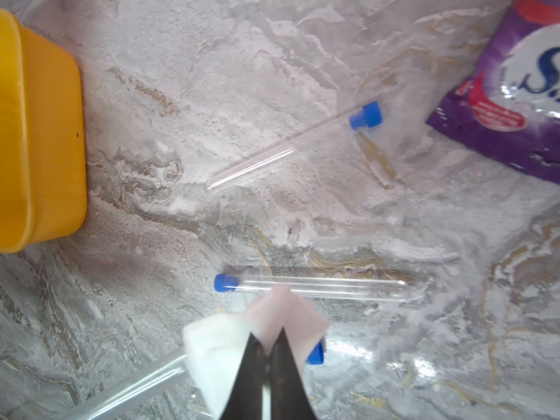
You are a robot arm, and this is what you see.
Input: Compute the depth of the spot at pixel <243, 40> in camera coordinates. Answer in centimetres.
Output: 21.2 centimeters
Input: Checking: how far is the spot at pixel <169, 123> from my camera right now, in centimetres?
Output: 24.3 centimeters
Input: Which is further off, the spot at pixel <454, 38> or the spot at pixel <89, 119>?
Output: the spot at pixel <89, 119>
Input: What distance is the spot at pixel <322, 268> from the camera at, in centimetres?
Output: 20.1 centimeters
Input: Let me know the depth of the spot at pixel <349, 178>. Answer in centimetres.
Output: 19.1 centimeters
